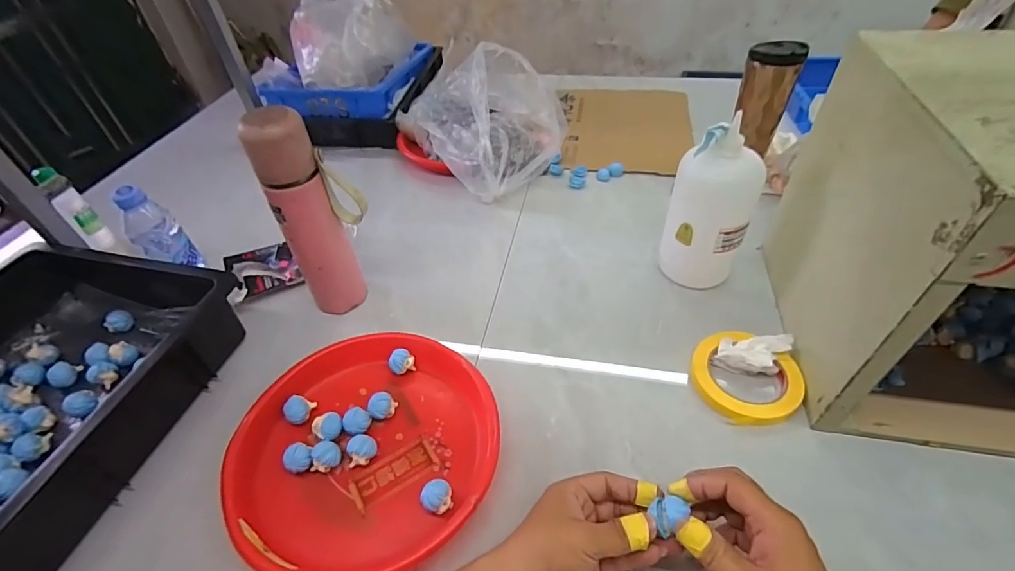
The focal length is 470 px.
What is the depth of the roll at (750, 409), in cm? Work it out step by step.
Edges: (689, 377), (804, 377)
Physical size ≈ 12.5 cm
Size in pixels = 804 − 689 = 115 px
Distance = focal length × physical size ÷ size in pixels = 470 × 12.5 ÷ 115 = 51.1 cm
